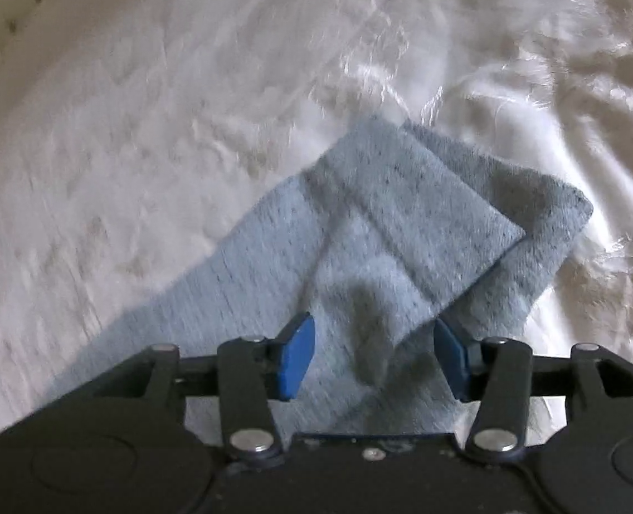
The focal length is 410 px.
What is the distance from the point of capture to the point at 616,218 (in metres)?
0.166

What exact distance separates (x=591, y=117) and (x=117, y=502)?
10.05 inches

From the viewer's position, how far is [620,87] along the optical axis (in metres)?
0.179

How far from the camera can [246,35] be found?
35.0 centimetres

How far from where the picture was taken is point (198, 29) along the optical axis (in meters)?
0.384

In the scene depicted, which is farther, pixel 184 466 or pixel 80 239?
pixel 80 239

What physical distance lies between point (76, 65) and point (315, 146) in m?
0.519

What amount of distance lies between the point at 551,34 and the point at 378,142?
14.6 cm

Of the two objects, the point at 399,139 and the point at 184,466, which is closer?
the point at 184,466

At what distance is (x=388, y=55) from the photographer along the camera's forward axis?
0.897ft

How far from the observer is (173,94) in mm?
371

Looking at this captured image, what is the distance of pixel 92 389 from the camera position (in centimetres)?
7.7

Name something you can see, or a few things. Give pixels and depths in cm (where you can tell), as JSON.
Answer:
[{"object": "leg cuffs", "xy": [420, 223]}, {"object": "bedspread", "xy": [587, 23], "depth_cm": 19.7}]

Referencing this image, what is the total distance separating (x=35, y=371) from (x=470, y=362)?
1.335 ft

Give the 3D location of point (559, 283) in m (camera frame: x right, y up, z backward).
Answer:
(0.112, -0.014, -0.170)

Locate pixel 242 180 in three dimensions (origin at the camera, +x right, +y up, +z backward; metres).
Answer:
(-0.055, 0.055, -0.297)

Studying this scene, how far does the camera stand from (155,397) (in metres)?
0.076

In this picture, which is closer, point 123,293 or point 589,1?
point 589,1
